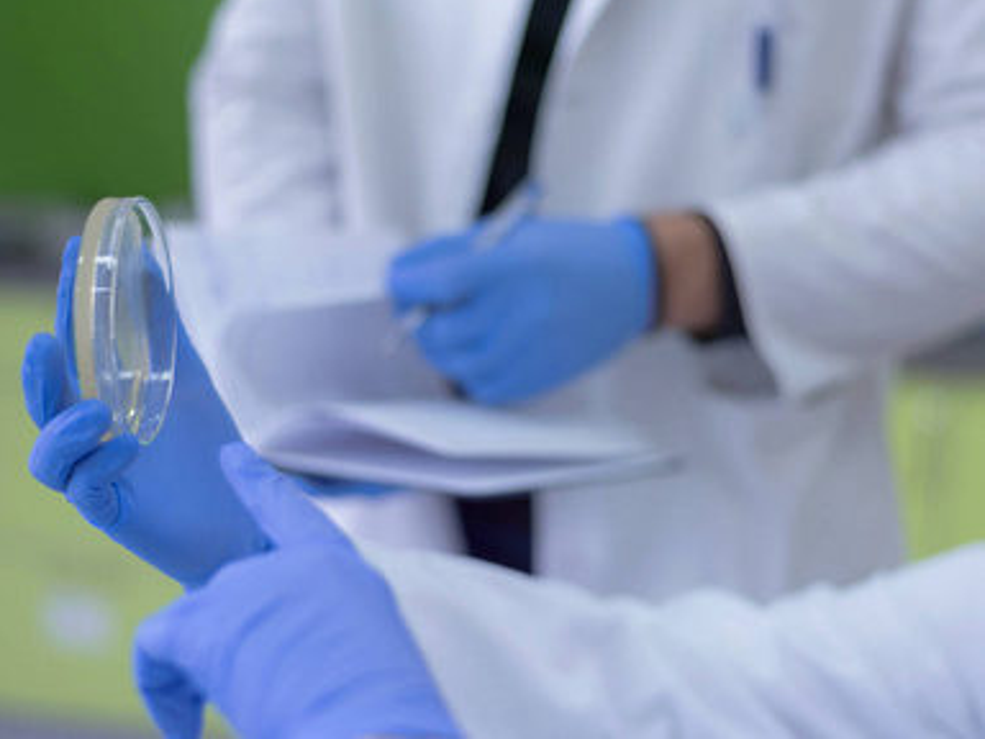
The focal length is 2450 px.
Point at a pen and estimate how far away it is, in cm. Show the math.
Position in the image: (480, 242)
Endpoints: (386, 352), (534, 183)
Apparent span = √((534 − 386)² + (352 − 183)²) = 225 px
Actual span ≈ 12.3 cm
Depth = focal length × actual span / apparent span = 2450 × 12.3 / 225 = 133.9 cm
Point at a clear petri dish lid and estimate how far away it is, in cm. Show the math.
Position in the image: (126, 316)
Endpoints: (119, 201), (142, 442)
Apparent span = √((142 − 119)² + (442 − 201)²) = 242 px
Actual span ≈ 8.9 cm
Depth = focal length × actual span / apparent span = 2450 × 8.9 / 242 = 90.1 cm
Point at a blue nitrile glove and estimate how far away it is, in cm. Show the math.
Position in the image: (129, 473)
Endpoints: (34, 337), (227, 560)
Apparent span = √((227 − 34)² + (560 − 337)²) = 295 px
Actual span ≈ 11.6 cm
Depth = focal length × actual span / apparent span = 2450 × 11.6 / 295 = 96.3 cm
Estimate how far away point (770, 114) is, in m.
1.379
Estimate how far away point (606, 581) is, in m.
1.408
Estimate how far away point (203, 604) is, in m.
0.945
